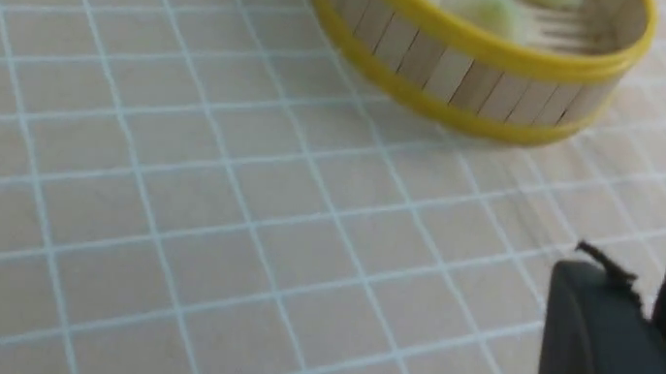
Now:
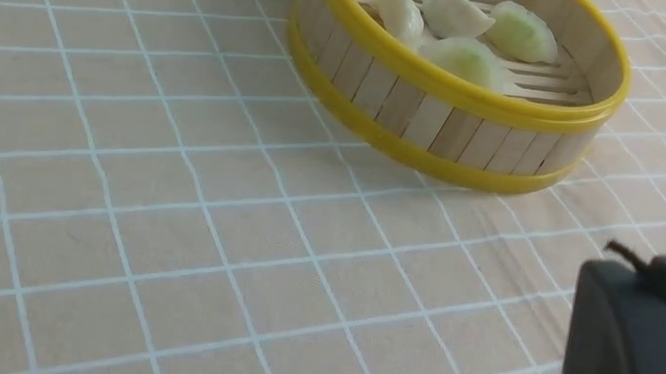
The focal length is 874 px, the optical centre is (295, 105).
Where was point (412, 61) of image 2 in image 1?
[433, 14]
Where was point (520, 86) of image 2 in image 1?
[543, 34]
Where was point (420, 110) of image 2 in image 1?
[440, 65]
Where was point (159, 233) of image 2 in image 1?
[183, 190]
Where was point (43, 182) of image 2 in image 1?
[70, 143]
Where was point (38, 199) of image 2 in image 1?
[66, 159]
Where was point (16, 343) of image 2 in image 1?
[49, 300]
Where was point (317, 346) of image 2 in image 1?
[336, 299]
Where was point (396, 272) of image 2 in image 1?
[415, 225]
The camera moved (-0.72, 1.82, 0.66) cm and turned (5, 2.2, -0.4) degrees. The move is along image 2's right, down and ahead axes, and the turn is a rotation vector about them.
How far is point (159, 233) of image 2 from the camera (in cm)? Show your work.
In image 1: (183, 190)
Lens distortion: small
Without the rotation = (183, 190) rotated by (-5, -2.2, 0.4) degrees = (146, 268)
Shift in y = 268 − 233 = 35 px
Pixels from centre = 268 − 105 = 163 px
Depth = (focal length × move down − pixels from centre × move ahead) ÷ shift = (874 × 1.82 − 163 × 0.66) ÷ 35 = (1590.68 − 107.58) ÷ 35 = 1483.1 ÷ 35 = 42.4 cm
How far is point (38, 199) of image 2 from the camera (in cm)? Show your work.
In image 1: (66, 159)
Lens distortion: small
Without the rotation = (66, 159) rotated by (-5, -2.2, 0.4) degrees = (27, 235)
Shift in y = 235 − 199 = 36 px
Pixels from centre = 235 − 105 = 130 px
Depth = (focal length × move down − pixels from centre × move ahead) ÷ shift = (874 × 1.82 − 130 × 0.66) ÷ 36 = (1590.68 − 85.8) ÷ 36 = 1504.88 ÷ 36 = 41.8 cm
